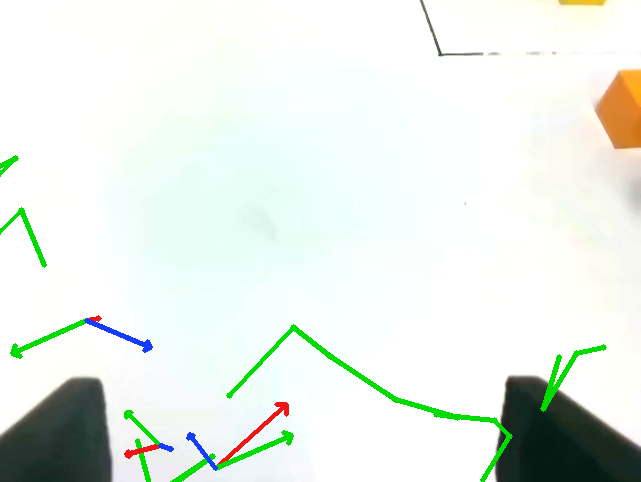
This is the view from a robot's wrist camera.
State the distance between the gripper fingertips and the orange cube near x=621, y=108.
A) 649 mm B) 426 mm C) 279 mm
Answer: B) 426 mm
